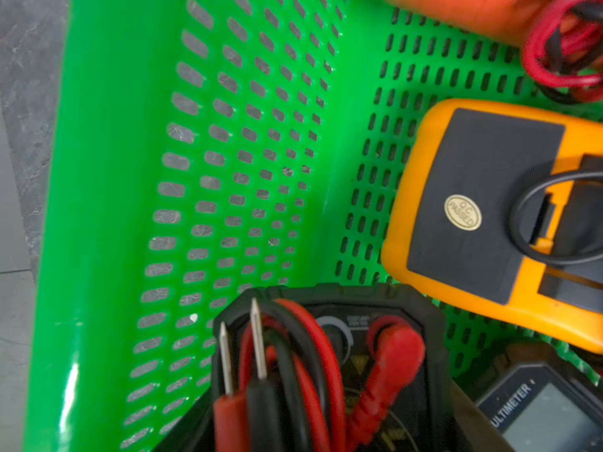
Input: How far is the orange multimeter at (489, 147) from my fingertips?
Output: approximately 0.093 m
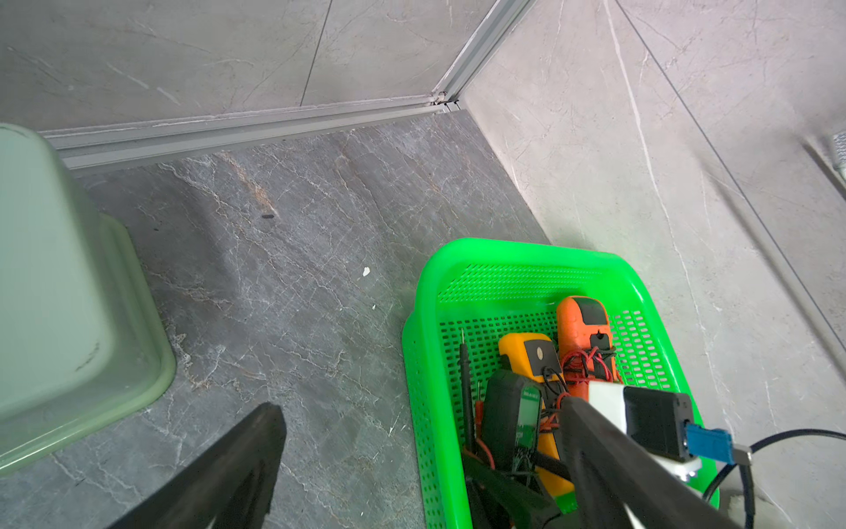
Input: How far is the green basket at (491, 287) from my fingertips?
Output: approximately 0.227 m
